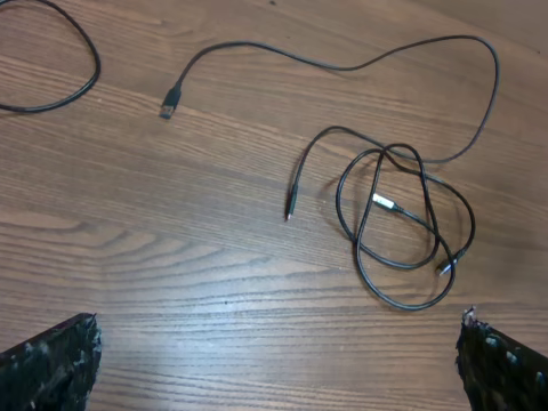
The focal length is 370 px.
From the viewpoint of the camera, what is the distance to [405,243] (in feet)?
1.472

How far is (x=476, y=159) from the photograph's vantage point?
0.549 meters

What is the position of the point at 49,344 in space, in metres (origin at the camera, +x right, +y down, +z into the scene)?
(-0.046, 0.029, 0.078)

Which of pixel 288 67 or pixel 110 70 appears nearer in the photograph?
pixel 110 70

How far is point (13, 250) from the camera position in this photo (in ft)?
1.063

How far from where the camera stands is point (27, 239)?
0.330 m

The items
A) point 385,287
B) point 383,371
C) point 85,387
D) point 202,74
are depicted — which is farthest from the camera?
point 202,74

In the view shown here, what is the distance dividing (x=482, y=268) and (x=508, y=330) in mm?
79

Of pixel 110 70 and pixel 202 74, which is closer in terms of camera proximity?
pixel 110 70

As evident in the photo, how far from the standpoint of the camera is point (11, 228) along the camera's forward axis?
13.00 inches

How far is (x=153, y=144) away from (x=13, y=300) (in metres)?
0.192

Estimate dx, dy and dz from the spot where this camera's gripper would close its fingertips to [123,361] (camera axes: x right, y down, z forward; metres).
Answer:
(-0.129, 0.098, 0.220)

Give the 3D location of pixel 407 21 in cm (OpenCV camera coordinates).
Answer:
(23.3, -32.3, 63.8)

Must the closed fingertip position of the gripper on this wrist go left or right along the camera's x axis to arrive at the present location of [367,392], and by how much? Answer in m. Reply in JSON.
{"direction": "right", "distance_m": 0.091}

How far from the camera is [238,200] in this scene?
40.6 cm

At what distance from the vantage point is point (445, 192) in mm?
503

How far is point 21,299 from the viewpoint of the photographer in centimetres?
31.1

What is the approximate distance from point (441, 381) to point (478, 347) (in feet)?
1.211

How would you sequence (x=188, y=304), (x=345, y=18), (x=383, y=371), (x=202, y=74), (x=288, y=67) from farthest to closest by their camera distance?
1. (x=345, y=18)
2. (x=288, y=67)
3. (x=202, y=74)
4. (x=383, y=371)
5. (x=188, y=304)

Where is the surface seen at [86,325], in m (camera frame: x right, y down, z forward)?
(-0.045, 0.029, 0.089)

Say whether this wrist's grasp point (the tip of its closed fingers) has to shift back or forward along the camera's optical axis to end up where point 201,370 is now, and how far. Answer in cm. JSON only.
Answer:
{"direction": "forward", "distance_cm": 23.4}

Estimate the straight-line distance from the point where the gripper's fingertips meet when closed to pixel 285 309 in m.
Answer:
0.287

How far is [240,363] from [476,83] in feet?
1.955

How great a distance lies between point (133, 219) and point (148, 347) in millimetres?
120

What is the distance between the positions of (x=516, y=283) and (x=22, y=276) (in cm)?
55.8

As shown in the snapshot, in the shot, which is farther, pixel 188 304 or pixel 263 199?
pixel 263 199

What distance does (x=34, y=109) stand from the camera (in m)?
0.377
